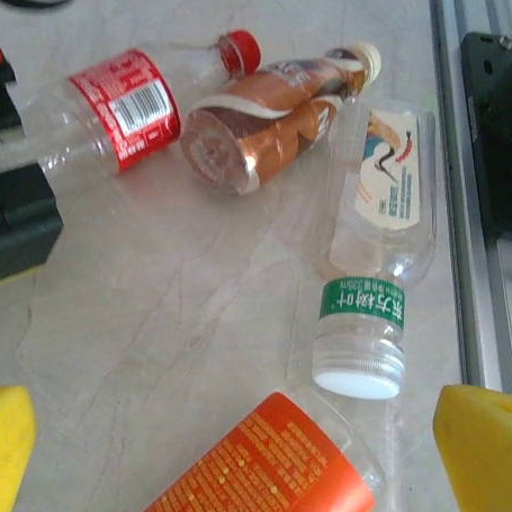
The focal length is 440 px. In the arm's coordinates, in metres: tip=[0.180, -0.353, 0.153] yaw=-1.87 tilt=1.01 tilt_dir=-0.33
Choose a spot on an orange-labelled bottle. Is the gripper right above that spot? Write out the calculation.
Orange-labelled bottle: at (266, 472)
Going straight down, the gripper lands at: (225, 454)
Error right in the image ≈ 0.014 m
Error up in the image ≈ -0.006 m
Image right, in the arm's axes = (cos(yaw), sin(yaw)) = (cos(-1.87), sin(-1.87)) = (-0.295, -0.956)
Image up, in the arm's axes = (-sin(yaw), cos(yaw)) = (0.956, -0.295)
Move = error right × image right + error up × image up = 0.014 × (-0.295, -0.956) + (-0.006) × (0.956, -0.295) = (-0.010, -0.012) m
Goal = tip + move = (0.180, -0.353) + (-0.010, -0.012) = (0.170, -0.365) m
Length of the move = √((-0.010)² + (-0.012)²) = 0.016 m
Lined up (within 0.02 m)? 0.016 < 0.02, so yes
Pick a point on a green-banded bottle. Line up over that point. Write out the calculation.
Green-banded bottle: at (373, 298)
Going straight down, the gripper lands at: (225, 454)
Error right in the image ≈ 0.068 m
Error up in the image ≈ 0.065 m
Image right, in the arm's axes = (cos(yaw), sin(yaw)) = (cos(-1.87), sin(-1.87)) = (-0.295, -0.956)
Image up, in the arm's axes = (-sin(yaw), cos(yaw)) = (0.956, -0.295)
Move = error right × image right + error up × image up = 0.068 × (-0.295, -0.956) + 0.065 × (0.956, -0.295) = (0.042, -0.084) m
Goal = tip + move = (0.180, -0.353) + (0.042, -0.084) = (0.222, -0.437) m
Length of the move = √(0.042² + (-0.084)²) = 0.094 m
Lined up already (within 0.02 m)? 0.094 ≥ 0.02, so no
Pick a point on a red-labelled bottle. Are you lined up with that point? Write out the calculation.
Red-labelled bottle: at (119, 100)
Going straight down, the gripper lands at: (225, 454)
Error right in the image ≈ -0.057 m
Error up in the image ≈ 0.176 m
Image right, in the arm's axes = (cos(yaw), sin(yaw)) = (cos(-1.87), sin(-1.87)) = (-0.295, -0.956)
Image up, in the arm's axes = (-sin(yaw), cos(yaw)) = (0.956, -0.295)
Move = error right × image right + error up × image up = -0.057 × (-0.295, -0.956) + 0.176 × (0.956, -0.295) = (0.185, 0.003) m
Goal = tip + move = (0.180, -0.353) + (0.185, 0.003) = (0.365, -0.350) m
Length of the move = √(0.185² + 0.003²) = 0.185 m
Lined up (within 0.02 m)? 0.185 ≥ 0.02, so no
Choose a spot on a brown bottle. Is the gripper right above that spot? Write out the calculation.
Brown bottle: at (266, 135)
Going straight down, the gripper lands at: (225, 454)
Error right in the image ≈ 0.023 m
Error up in the image ≈ 0.157 m
Image right, in the arm's axes = (cos(yaw), sin(yaw)) = (cos(-1.87), sin(-1.87)) = (-0.295, -0.956)
Image up, in the arm's axes = (-sin(yaw), cos(yaw)) = (0.956, -0.295)
Move = error right × image right + error up × image up = 0.023 × (-0.295, -0.956) + 0.157 × (0.956, -0.295) = (0.143, -0.068) m
Goal = tip + move = (0.180, -0.353) + (0.143, -0.068) = (0.323, -0.421) m
Length of the move = √(0.143² + (-0.068)²) = 0.158 m
Lined up (within 0.02 m)? 0.158 ≥ 0.02, so no
